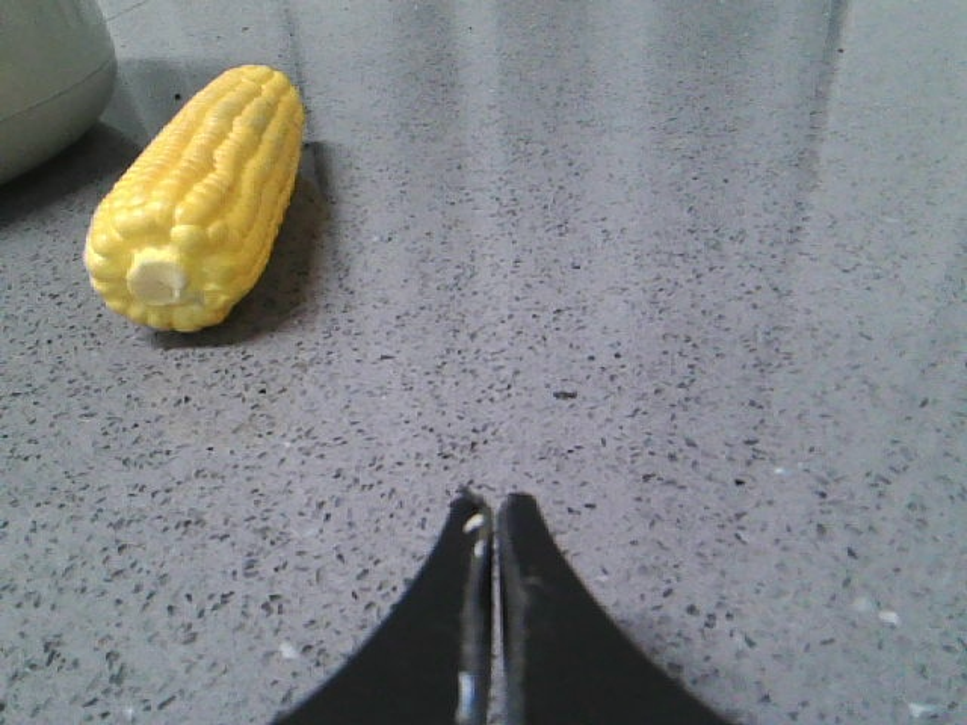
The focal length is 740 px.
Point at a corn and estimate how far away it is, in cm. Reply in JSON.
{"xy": [183, 233], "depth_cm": 20.5}
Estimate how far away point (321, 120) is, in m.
0.38
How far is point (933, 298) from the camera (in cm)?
22.5
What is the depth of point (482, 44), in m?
0.47
